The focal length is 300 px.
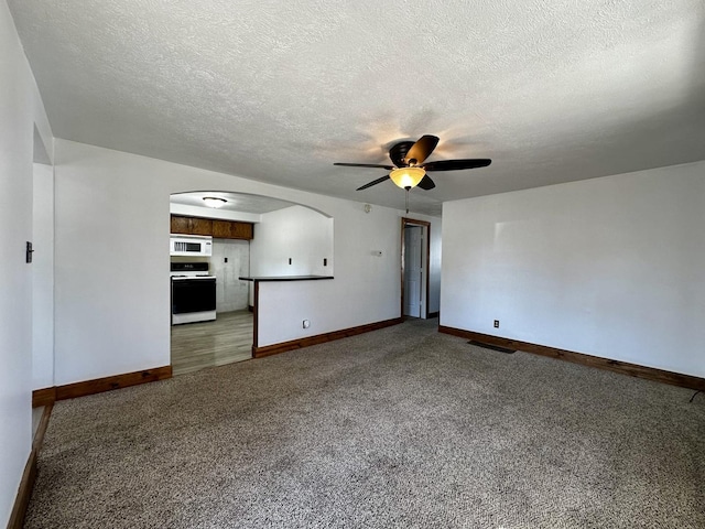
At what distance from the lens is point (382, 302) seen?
18.6ft

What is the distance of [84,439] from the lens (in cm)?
211

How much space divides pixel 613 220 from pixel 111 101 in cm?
514

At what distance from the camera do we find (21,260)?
153 cm

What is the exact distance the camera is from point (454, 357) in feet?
13.0

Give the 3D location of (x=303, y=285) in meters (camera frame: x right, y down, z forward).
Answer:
(-0.74, 0.33, 4.49)

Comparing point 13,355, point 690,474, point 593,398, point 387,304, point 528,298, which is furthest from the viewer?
point 387,304

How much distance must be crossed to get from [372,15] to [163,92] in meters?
1.43

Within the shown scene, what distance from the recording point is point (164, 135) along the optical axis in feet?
8.34

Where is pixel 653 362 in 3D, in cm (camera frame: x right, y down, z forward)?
(342, 111, 335)

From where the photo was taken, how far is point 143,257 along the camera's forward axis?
10.2 feet

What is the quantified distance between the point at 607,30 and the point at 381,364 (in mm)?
3379

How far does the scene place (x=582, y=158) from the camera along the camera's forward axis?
300 centimetres

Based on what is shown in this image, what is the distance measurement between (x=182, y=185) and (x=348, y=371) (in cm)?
286

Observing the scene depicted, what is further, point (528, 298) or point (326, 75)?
point (528, 298)

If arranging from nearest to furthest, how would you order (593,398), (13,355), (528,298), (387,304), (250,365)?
(13,355)
(593,398)
(250,365)
(528,298)
(387,304)

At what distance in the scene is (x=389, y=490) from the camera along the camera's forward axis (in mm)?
1643

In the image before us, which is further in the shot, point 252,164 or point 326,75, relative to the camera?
point 252,164

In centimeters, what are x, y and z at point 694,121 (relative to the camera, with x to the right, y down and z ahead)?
(257, -107, 222)

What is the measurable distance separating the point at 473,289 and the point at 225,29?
184 inches

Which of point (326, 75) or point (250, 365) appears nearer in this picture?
point (326, 75)

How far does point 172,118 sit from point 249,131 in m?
0.55

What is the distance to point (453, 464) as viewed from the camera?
1.87 meters
